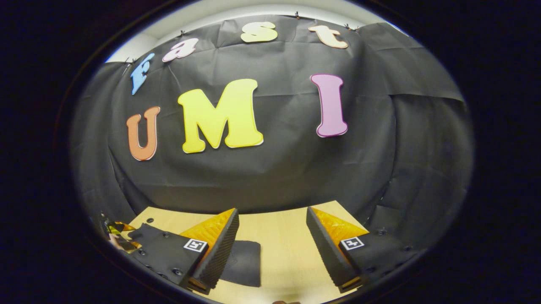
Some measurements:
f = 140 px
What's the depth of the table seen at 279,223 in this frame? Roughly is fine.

48 cm

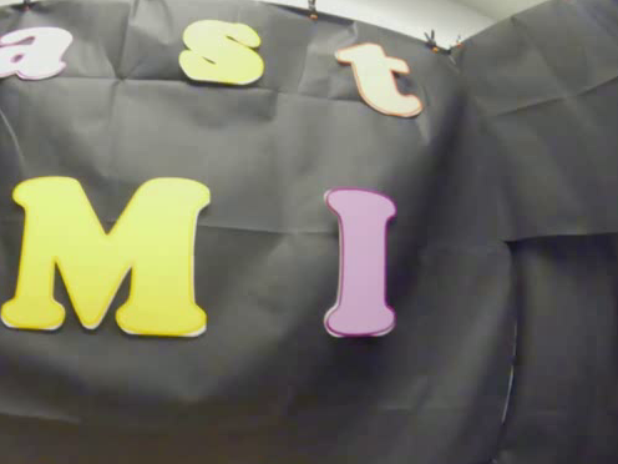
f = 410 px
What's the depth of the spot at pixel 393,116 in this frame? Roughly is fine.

91 cm

